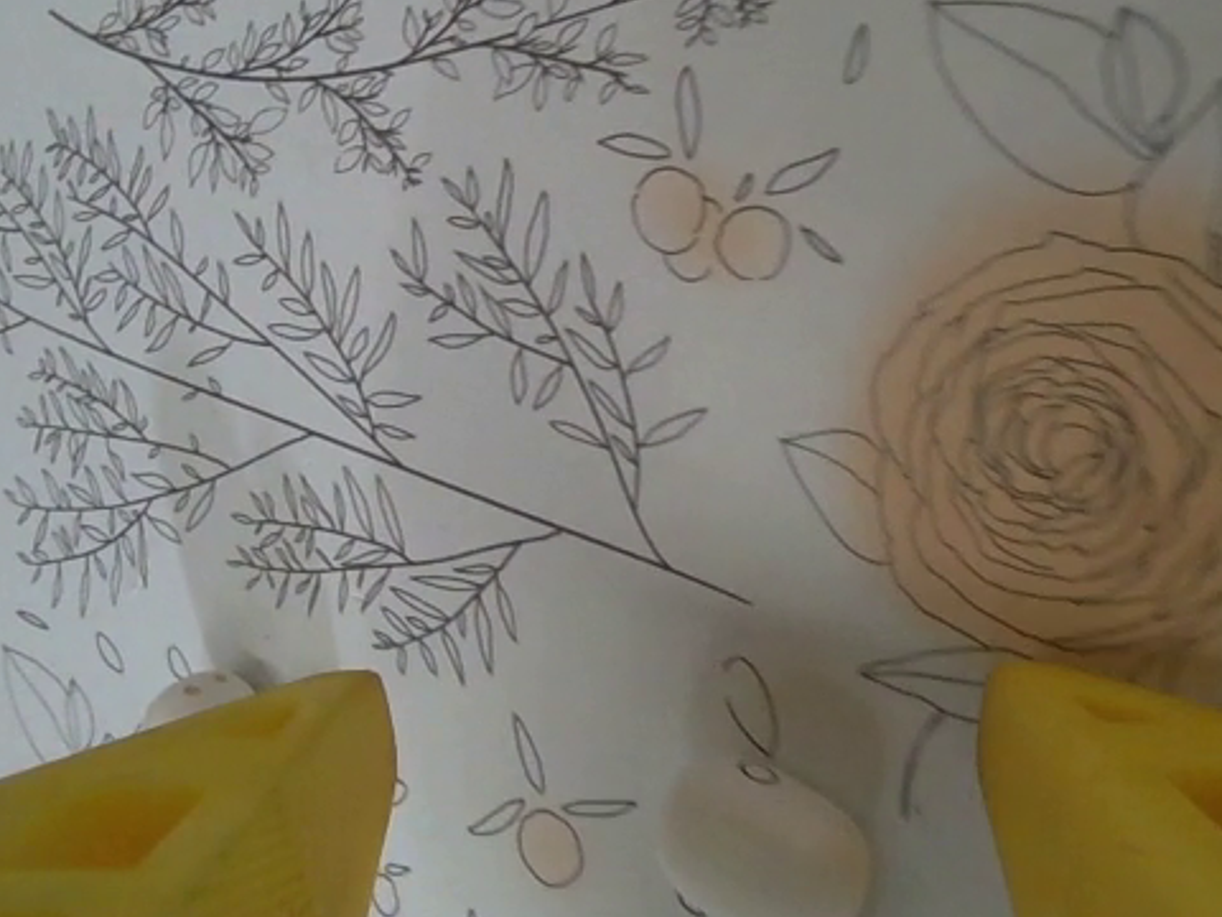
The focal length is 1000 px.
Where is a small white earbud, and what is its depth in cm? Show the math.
Location: (765, 862)
Endpoints: (662, 821), (870, 896)
Apparent span = sqrt((870 - 662)^2 + (896 - 821)^2) = 221 px
True span: about 2.4 cm
Depth = focal length * true span / apparent span = 1000 * 2.4 / 221 = 10.9 cm
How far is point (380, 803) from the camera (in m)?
0.091
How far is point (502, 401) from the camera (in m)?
0.120
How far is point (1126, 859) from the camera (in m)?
0.066
